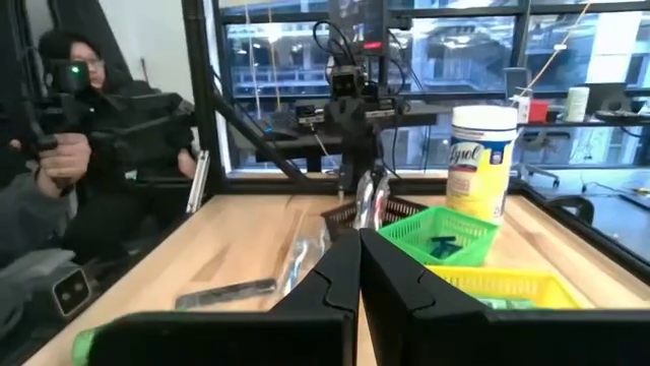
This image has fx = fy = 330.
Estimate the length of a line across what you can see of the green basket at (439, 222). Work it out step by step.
Real size: about 14.0 cm
Edges: (396, 222), (487, 254)
Size in the image = sqrt((487 - 396)^2 + (254 - 222)^2) = 96 px
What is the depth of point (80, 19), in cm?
240.6
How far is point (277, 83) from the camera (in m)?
3.537
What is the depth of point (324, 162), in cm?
113.8
